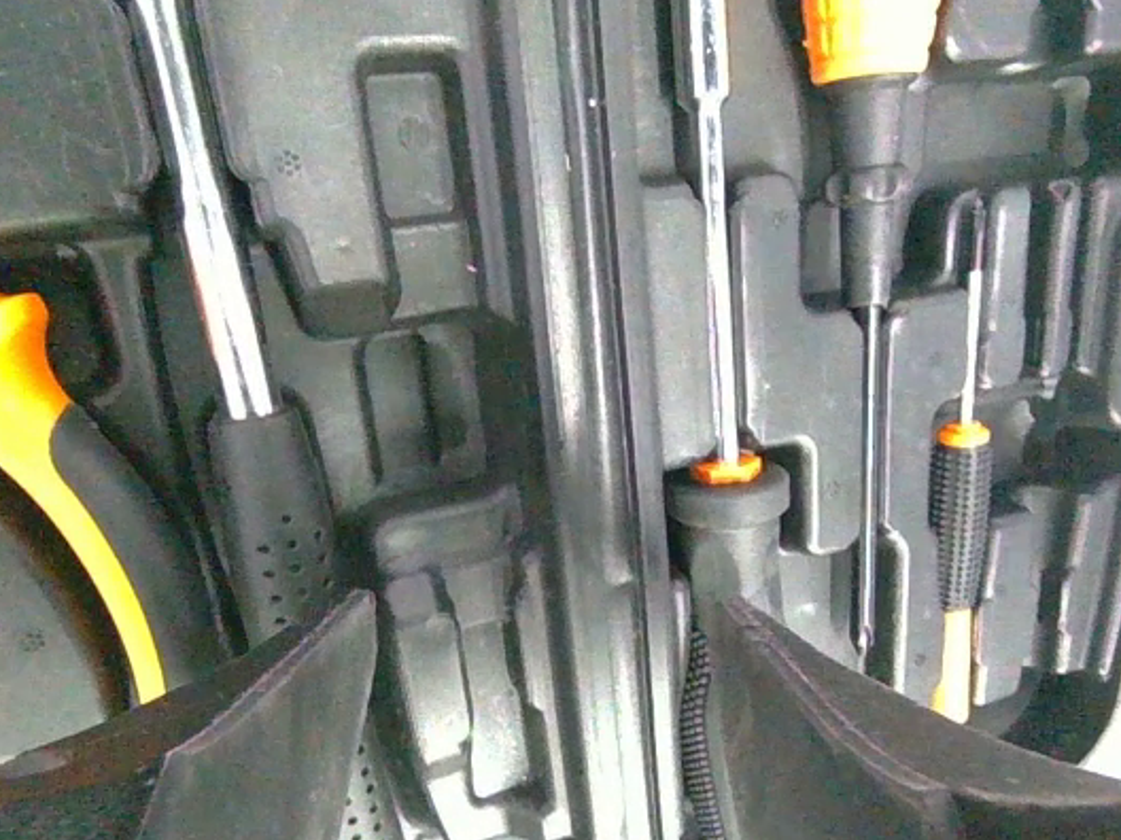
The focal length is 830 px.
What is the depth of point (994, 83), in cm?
18.0
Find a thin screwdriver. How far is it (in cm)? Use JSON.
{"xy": [962, 455], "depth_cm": 18.6}
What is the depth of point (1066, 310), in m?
0.186
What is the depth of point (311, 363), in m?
0.146
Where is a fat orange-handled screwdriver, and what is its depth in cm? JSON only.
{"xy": [867, 35], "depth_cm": 14.7}
